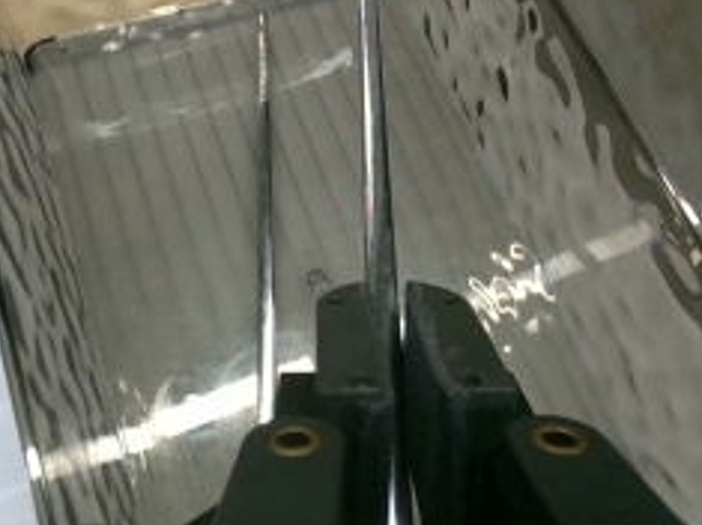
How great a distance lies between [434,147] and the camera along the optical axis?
0.243 metres

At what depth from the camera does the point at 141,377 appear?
0.662 ft

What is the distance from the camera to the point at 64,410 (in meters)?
0.148

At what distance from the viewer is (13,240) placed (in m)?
0.155

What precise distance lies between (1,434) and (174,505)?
0.059m

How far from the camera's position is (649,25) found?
21.0 centimetres

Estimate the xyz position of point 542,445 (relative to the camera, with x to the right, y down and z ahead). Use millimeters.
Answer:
(21, 20, 69)

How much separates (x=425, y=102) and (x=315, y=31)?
0.054 m

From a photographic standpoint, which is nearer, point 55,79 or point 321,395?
point 321,395

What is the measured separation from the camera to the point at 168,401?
20.0 centimetres

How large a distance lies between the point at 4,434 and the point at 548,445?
0.594 ft

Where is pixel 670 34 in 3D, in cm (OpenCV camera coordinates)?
(9.7, -7.0, 20.3)

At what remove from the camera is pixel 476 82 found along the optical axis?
0.758ft

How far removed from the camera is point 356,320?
9.1 centimetres

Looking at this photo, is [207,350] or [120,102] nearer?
[207,350]

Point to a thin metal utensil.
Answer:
(371, 126)

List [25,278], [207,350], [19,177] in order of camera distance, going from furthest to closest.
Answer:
[207,350]
[19,177]
[25,278]

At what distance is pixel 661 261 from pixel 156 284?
5.95 inches
